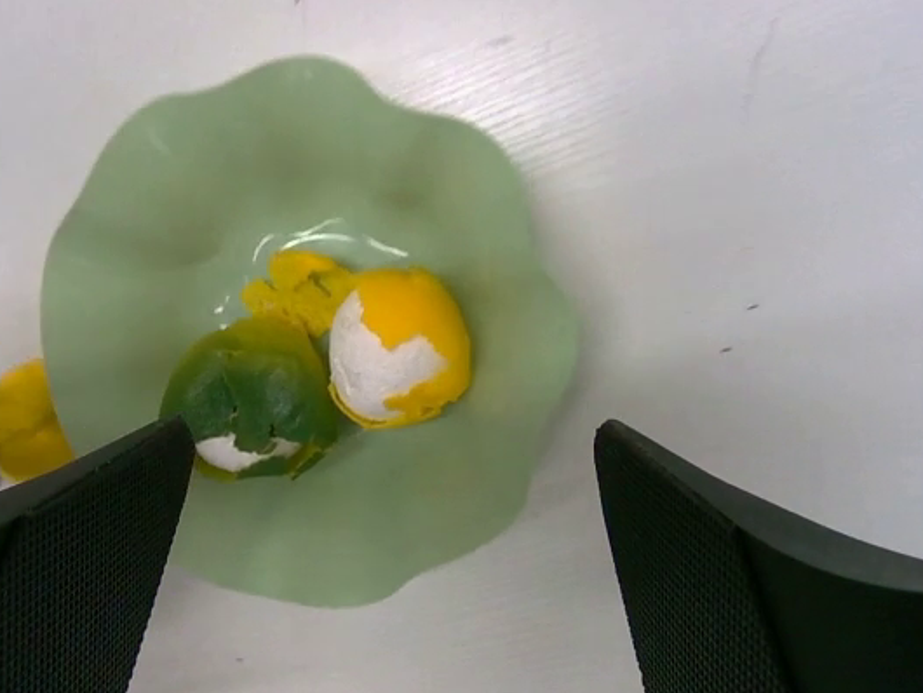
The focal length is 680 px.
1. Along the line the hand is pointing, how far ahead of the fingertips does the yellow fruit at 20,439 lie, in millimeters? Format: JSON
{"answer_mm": 86}
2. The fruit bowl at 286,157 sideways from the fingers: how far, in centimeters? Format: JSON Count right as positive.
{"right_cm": -5.2}
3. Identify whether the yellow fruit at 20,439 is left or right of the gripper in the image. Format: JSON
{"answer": "left"}
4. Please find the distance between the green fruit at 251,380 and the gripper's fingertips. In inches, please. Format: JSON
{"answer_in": 6.1}
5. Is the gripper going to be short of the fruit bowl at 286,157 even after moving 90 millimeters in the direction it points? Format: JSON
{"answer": true}
